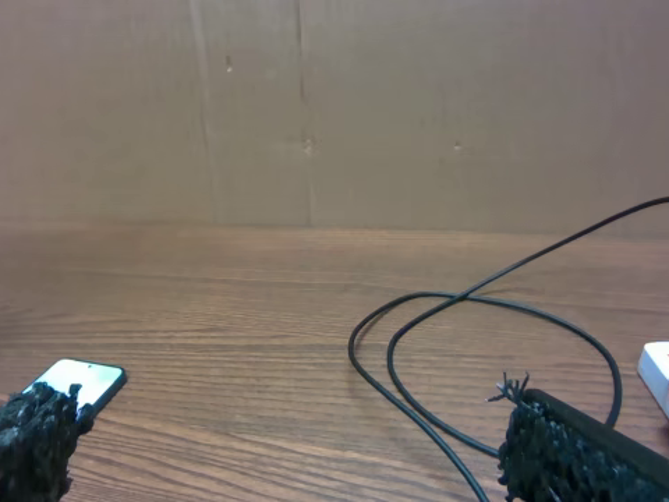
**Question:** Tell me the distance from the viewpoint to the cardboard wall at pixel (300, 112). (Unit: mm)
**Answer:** 588 millimeters.

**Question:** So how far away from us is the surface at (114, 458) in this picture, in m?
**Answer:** 0.301 meters.

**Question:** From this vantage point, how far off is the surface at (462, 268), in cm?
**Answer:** 52.6 centimeters.

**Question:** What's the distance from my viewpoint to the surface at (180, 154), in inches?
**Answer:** 25.3 inches.

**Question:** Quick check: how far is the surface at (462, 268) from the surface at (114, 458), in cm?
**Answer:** 39.2 centimeters.

